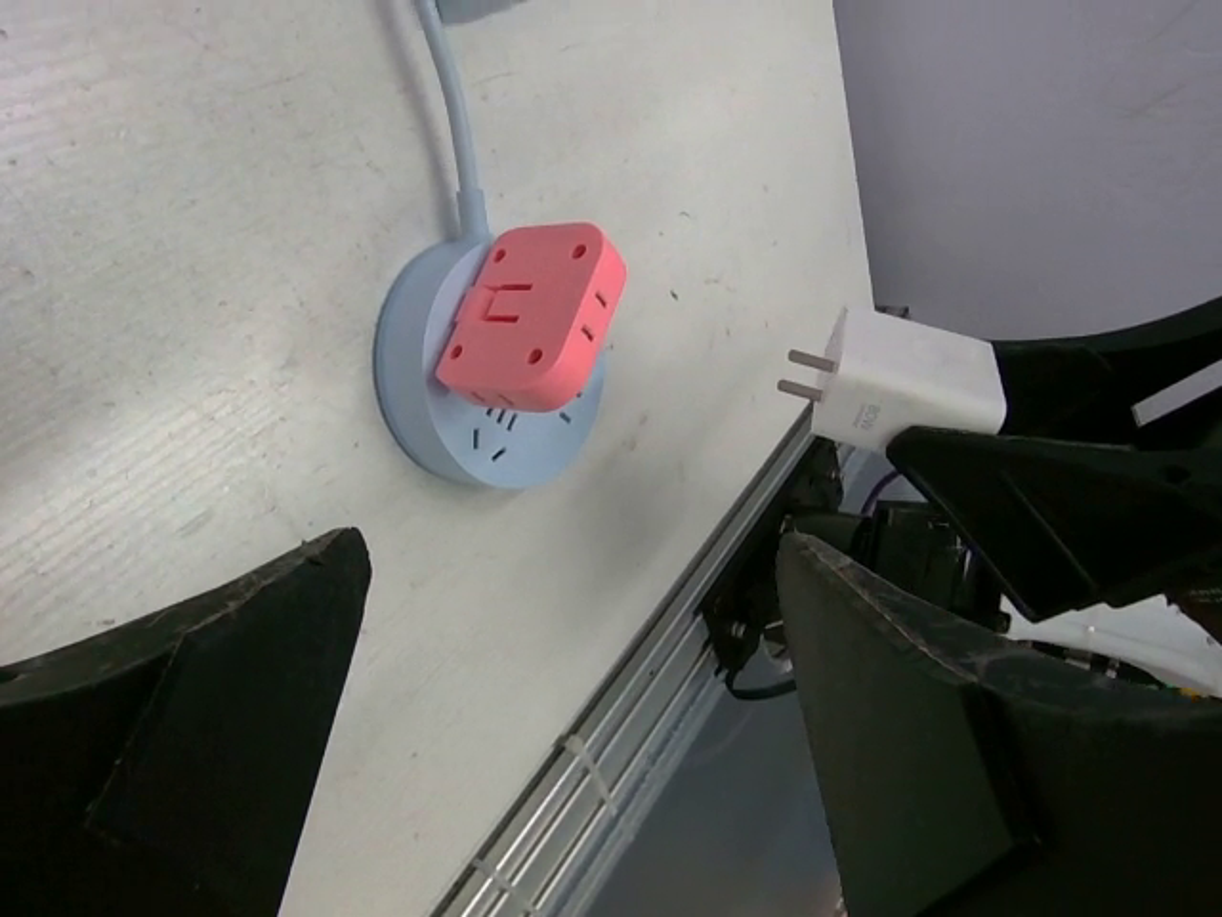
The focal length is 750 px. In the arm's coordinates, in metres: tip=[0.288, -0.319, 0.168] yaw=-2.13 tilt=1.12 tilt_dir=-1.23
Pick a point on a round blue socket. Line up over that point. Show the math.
Round blue socket: at (461, 440)
Going straight down, the gripper lands at: (222, 489)
Offset right in the image ~ 0.075 m
Offset up in the image ~ 0.014 m
Image right, in the arm's axes = (cos(yaw), sin(yaw)) = (cos(-2.13), sin(-2.13)) = (-0.531, -0.848)
Image up, in the arm's axes = (-sin(yaw), cos(yaw)) = (0.848, -0.531)
Move = offset right * image right + offset up * image up = 0.075 * (-0.531, -0.848) + 0.014 * (0.848, -0.531) = (-0.028, -0.071) m
New position = tip + move = (0.288, -0.319) + (-0.028, -0.071) = (0.260, -0.390) m
Distance to move = sqrt((-0.028)**2 + (-0.071)**2) = 0.076 m
Lined up before the move (within 0.02 m)? 0.076 >= 0.02, so no
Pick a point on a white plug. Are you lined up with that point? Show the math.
White plug: at (892, 373)
Going straight down, the gripper lands at: (222, 489)
Offset right in the image ~ 0.144 m
Offset up in the image ~ 0.037 m
Image right, in the arm's axes = (cos(yaw), sin(yaw)) = (cos(-2.13), sin(-2.13)) = (-0.531, -0.848)
Image up, in the arm's axes = (-sin(yaw), cos(yaw)) = (0.848, -0.531)
Move = offset right * image right + offset up * image up = 0.144 * (-0.531, -0.848) + 0.037 * (0.848, -0.531) = (-0.045, -0.142) m
New position = tip + move = (0.288, -0.319) + (-0.045, -0.142) = (0.243, -0.461) m
Distance to move = sqrt((-0.045)**2 + (-0.142)**2) = 0.149 m
Lined up (within 0.02 m)? 0.149 >= 0.02, so no
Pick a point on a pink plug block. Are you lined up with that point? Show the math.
Pink plug block: at (531, 323)
Going straight down, the gripper lands at: (222, 489)
Offset right in the image ~ 0.068 m
Offset up in the image ~ 0.053 m
Image right, in the arm's axes = (cos(yaw), sin(yaw)) = (cos(-2.13), sin(-2.13)) = (-0.531, -0.848)
Image up, in the arm's axes = (-sin(yaw), cos(yaw)) = (0.848, -0.531)
Move = offset right * image right + offset up * image up = 0.068 * (-0.531, -0.848) + 0.053 * (0.848, -0.531) = (0.009, -0.086) m
New position = tip + move = (0.288, -0.319) + (0.009, -0.086) = (0.297, -0.405) m
Distance to move = sqrt(0.009**2 + (-0.086)**2) = 0.086 m
Lined up (within 0.02 m)? 0.086 >= 0.02, so no
